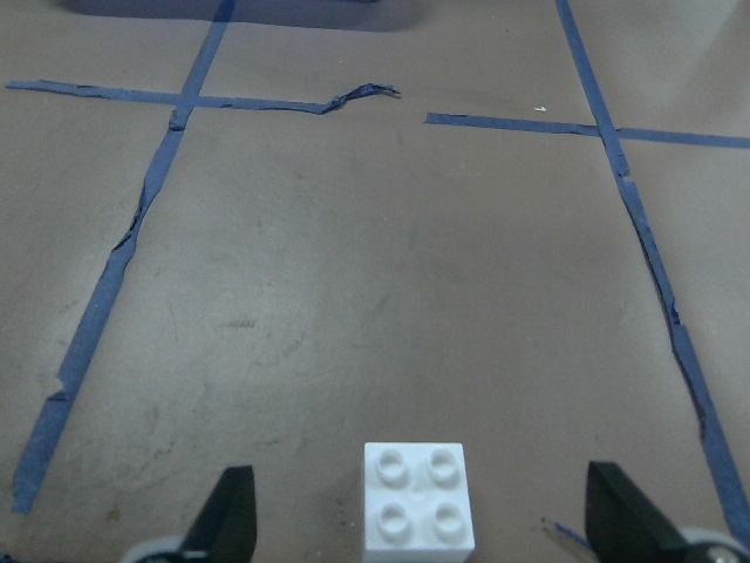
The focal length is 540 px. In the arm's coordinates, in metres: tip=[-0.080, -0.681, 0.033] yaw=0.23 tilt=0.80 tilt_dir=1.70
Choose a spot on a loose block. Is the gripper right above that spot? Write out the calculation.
Loose block: at (420, 495)
Spot straight below the gripper: (415, 486)
Offset right in the image ≈ 0.001 m
Offset up in the image ≈ -0.003 m
Image right, in the arm's axes = (cos(yaw), sin(yaw)) = (cos(0.23), sin(0.23)) = (0.974, 0.228)
Image up, in the arm's axes = (-sin(yaw), cos(yaw)) = (-0.228, 0.974)
Move = offset right × image right + offset up × image up = 0.001 × (0.974, 0.228) + (-0.003) × (-0.228, 0.974) = (0.002, -0.003) m
Goal = tip + move = (-0.080, -0.681) + (0.002, -0.003) = (-0.078, -0.684) m
Distance to move = √(0.002² + (-0.003)²) = 0.004 m
Lined up (within 0.02 m)? 0.004 < 0.02, so yes
